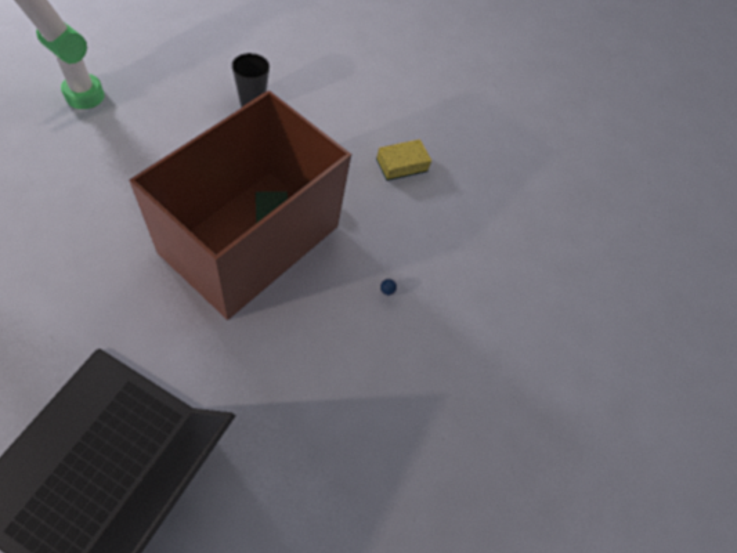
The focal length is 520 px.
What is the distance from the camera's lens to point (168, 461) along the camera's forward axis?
744mm

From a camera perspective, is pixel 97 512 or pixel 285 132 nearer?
pixel 97 512

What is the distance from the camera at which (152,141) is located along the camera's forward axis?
1.105m

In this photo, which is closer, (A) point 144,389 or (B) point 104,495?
(B) point 104,495

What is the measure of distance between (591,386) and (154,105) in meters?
1.086

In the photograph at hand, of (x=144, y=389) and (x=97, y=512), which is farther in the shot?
(x=144, y=389)

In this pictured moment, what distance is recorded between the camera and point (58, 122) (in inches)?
42.94

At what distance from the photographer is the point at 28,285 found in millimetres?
907

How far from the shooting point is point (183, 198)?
92.3 centimetres

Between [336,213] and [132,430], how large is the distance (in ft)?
1.730

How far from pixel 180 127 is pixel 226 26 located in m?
0.358

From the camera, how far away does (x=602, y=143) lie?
1.314 meters

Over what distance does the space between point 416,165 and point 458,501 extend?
674 mm

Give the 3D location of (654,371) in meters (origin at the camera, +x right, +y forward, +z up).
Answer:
(0.547, 1.028, -0.182)

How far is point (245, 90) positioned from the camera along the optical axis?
112.1 centimetres

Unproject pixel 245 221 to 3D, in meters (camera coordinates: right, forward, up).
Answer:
(-0.250, 1.041, 0.110)

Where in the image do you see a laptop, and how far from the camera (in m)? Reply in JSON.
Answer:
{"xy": [91, 480], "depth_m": 0.765}

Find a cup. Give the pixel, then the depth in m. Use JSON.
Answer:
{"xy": [250, 69], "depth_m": 1.156}

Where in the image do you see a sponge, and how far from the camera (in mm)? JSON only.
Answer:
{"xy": [403, 159], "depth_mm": 1138}

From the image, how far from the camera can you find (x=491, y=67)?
1.391 metres
